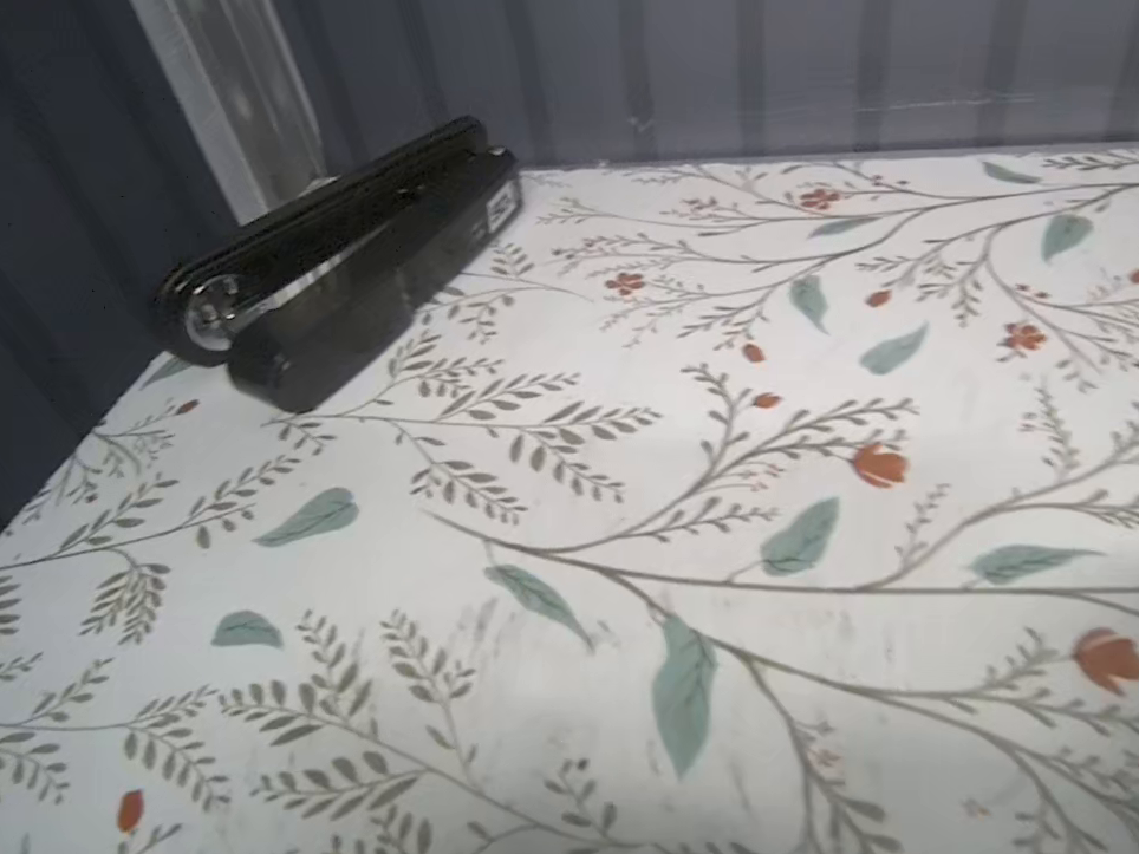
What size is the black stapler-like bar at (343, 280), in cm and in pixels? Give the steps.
Real size ≈ 14.4 cm
Edge pixels: (201, 363), (514, 181)
Size in the image = √((514 − 201)² + (363 − 181)²) = 362 px
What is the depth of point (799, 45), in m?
0.38
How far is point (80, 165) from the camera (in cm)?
35.6
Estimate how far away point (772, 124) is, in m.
0.41
